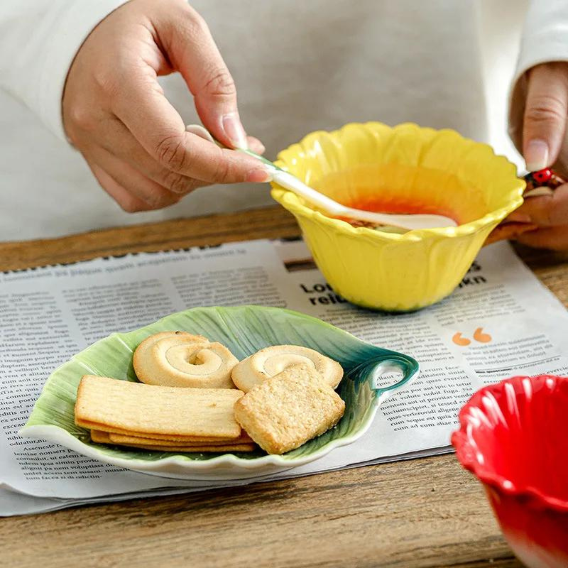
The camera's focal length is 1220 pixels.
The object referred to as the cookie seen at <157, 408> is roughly 6.8 cm long.
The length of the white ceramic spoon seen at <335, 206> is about 15.4 cm.
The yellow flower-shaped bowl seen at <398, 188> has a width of 13.2 cm.
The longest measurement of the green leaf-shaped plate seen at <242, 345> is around 17.6 cm.
